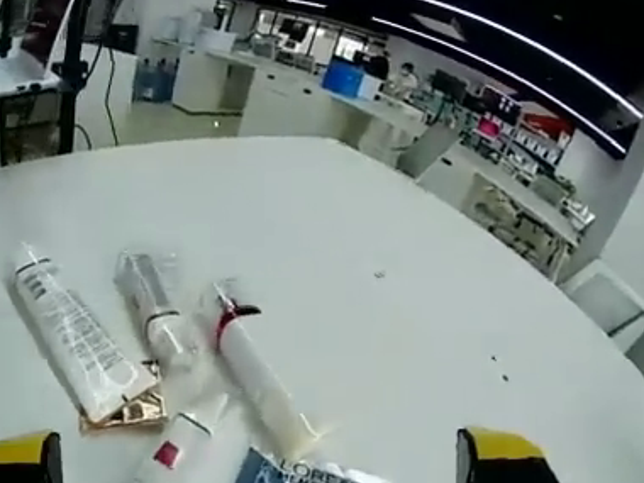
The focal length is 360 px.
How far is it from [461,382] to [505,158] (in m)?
4.70

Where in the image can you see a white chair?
[612,295]

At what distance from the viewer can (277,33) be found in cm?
505.4

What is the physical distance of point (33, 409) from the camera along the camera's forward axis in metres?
0.16

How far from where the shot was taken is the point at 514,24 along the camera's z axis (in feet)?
10.98

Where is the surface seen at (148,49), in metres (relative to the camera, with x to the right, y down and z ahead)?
(-1.858, -2.268, 3.322)

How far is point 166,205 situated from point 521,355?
55.3 cm

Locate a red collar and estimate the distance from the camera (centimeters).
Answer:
[261, 366], 24.7 centimeters

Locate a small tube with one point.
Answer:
[160, 478]

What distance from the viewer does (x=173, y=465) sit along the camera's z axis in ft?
0.53

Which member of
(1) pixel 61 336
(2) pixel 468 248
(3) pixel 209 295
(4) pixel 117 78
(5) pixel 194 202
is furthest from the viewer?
(4) pixel 117 78

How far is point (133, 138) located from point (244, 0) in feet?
12.99

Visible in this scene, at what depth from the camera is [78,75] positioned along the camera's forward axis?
524mm

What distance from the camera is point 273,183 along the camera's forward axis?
0.62 meters

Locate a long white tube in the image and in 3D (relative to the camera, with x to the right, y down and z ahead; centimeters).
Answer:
[75,333], at (-18.0, 6.5, 21.2)

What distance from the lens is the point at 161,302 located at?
26.3 centimetres

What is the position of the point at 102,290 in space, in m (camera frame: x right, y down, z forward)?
(-0.200, 0.042, 0.282)

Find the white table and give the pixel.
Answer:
(434, 278)

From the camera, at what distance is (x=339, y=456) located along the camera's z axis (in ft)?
0.78

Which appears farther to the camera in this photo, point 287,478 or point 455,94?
point 455,94

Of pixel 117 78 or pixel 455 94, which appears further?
pixel 455 94

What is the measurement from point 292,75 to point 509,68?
3838mm

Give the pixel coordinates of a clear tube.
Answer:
(160, 309)
